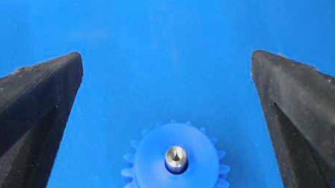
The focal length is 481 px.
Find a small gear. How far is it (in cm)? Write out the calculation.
Position in the image: (175, 163)
Endpoints: (126, 161), (222, 161)
Span in the image = 222 - 126 = 96 px
Physical span ≈ 5.5 cm
Distance = focal length * physical span / span in the image = 481 * 5.5 / 96 = 27.6 cm
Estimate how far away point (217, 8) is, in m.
0.375
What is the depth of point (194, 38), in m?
0.360
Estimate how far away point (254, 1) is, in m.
0.380
